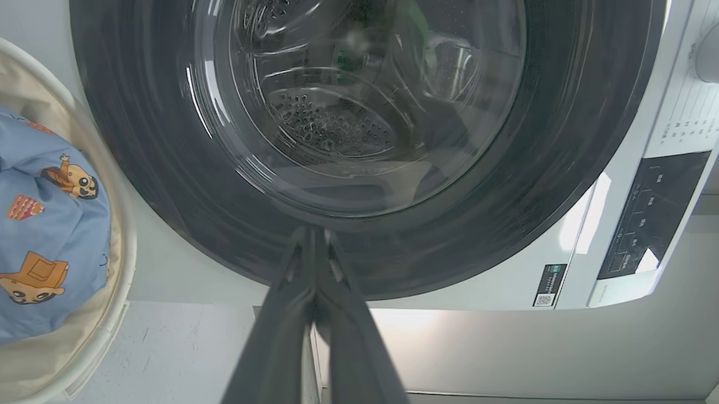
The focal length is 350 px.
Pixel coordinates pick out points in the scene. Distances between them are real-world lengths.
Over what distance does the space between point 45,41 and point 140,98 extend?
0.412 feet

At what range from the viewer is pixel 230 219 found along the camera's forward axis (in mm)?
379

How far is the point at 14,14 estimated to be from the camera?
0.298m

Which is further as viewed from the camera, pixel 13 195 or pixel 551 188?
pixel 551 188

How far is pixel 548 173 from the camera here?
1.169 ft

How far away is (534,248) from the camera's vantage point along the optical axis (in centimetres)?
40.8

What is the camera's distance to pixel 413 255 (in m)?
0.389

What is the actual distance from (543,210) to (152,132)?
398 millimetres

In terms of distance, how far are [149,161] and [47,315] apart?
0.164 m

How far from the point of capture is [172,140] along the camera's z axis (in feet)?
1.103

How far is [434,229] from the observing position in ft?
1.269

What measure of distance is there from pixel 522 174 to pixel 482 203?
0.155 feet

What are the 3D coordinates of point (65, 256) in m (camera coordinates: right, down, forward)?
(-0.235, 0.045, 0.253)

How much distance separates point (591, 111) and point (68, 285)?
47.8cm

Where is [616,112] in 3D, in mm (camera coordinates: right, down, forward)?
(224, -78, 319)

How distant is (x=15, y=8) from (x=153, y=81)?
167 millimetres

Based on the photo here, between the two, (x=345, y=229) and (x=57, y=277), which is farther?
(x=345, y=229)

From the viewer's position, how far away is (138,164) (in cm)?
33.6

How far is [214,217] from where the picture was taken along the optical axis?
0.374 m

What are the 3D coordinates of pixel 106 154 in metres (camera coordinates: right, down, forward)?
(-0.267, -0.051, 0.340)
